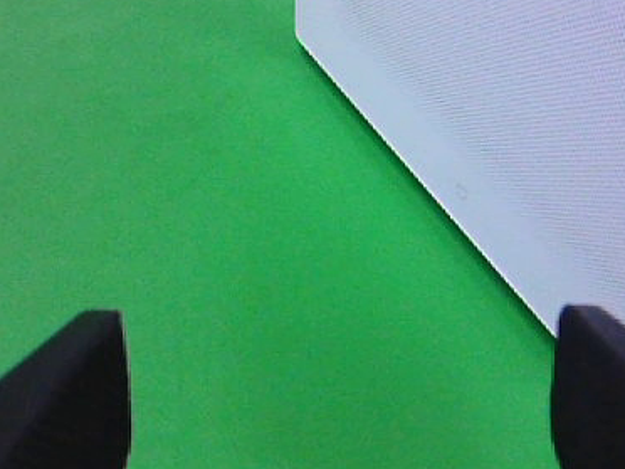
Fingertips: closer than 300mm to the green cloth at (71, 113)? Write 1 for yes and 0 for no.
0
